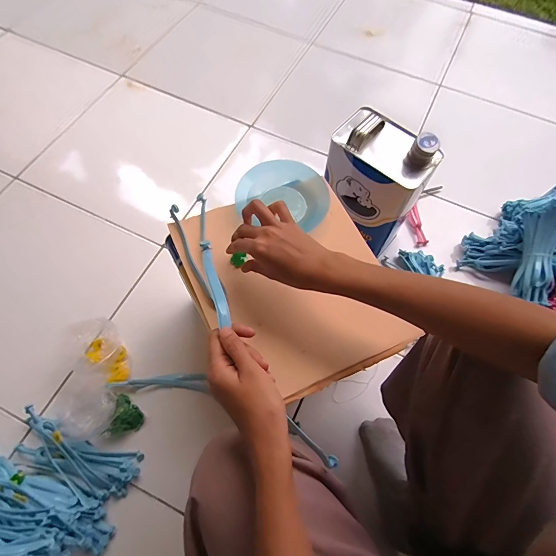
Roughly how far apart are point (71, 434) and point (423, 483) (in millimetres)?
527

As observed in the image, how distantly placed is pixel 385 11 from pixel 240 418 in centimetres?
143.4

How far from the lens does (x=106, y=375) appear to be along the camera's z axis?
0.61 meters

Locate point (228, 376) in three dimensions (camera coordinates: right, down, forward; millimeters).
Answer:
(-43, 86, 308)

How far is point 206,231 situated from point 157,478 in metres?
0.42

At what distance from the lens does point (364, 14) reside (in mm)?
1268

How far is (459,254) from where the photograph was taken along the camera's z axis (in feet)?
2.48

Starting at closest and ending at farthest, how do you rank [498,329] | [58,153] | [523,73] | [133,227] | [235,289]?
[498,329]
[235,289]
[58,153]
[133,227]
[523,73]

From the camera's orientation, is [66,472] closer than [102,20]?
Yes

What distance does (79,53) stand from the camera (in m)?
1.21

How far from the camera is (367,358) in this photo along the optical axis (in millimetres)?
417

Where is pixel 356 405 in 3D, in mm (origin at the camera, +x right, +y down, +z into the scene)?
(141, 230, 629)

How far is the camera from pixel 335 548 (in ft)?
1.03

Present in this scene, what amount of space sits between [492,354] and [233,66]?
1.06m

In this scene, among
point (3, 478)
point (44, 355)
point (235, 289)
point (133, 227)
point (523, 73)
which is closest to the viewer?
point (235, 289)

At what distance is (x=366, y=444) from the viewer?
58.5cm

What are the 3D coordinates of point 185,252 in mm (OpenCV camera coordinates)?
(-123, -33, 477)

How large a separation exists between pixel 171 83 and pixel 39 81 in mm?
339

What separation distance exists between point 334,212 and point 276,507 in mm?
364

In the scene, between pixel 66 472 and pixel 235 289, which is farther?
pixel 66 472

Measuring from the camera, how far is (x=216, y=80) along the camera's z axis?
106.6 cm

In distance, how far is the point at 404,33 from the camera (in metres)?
1.23

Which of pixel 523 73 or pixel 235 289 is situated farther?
pixel 523 73
